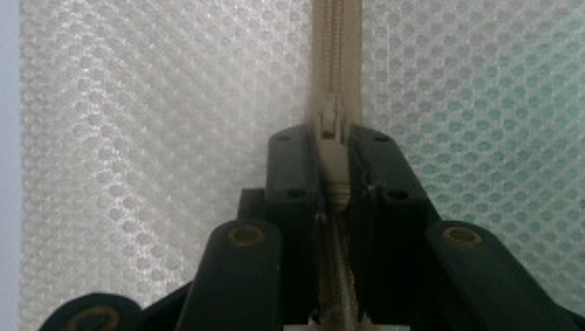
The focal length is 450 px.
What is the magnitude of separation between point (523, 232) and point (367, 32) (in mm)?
68

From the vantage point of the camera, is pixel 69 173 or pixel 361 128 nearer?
pixel 361 128

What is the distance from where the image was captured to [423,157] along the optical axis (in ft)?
0.389

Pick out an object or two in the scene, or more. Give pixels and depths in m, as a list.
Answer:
- zipper slider (327, 125): 0.098 m

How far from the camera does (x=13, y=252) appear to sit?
11.9cm

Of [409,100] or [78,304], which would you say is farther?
[409,100]

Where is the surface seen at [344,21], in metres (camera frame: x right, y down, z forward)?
(0.011, -0.032, 0.099)

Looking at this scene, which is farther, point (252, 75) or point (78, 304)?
point (252, 75)

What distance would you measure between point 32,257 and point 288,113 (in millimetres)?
79

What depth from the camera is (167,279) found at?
0.105 m

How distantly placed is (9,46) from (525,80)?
136 millimetres

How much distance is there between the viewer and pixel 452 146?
0.118 meters

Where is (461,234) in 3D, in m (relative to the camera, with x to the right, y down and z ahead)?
(0.026, 0.010, 0.070)

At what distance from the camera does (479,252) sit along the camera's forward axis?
0.066 m

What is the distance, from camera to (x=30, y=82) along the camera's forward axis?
115mm

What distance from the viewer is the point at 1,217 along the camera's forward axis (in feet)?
0.389

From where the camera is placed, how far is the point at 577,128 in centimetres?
11.6

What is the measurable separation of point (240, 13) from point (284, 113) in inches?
1.31
